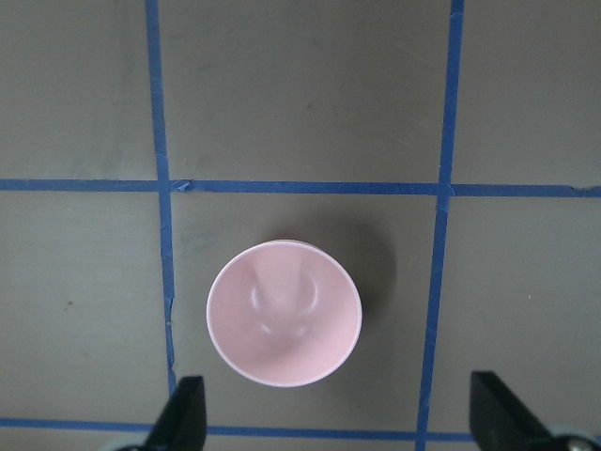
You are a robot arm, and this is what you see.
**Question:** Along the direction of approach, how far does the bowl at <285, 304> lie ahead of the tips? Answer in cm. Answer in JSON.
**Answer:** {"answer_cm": 22.0}

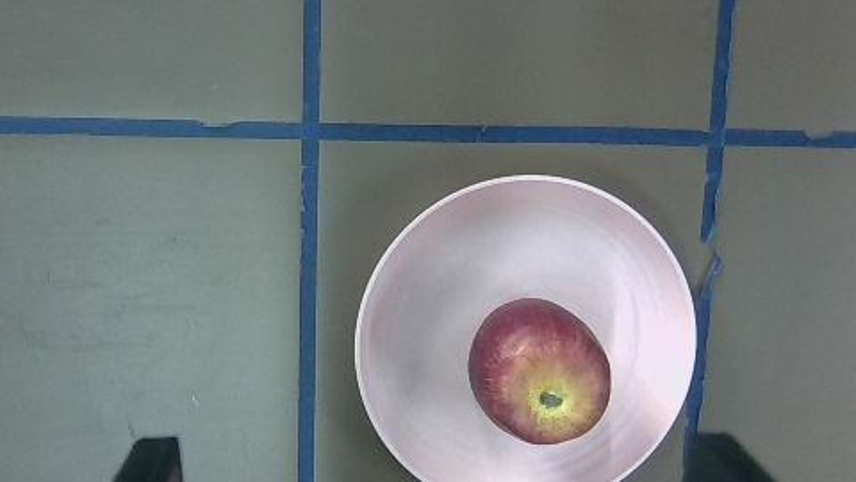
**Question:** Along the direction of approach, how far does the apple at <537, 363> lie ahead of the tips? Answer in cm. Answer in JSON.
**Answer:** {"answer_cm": 25.8}

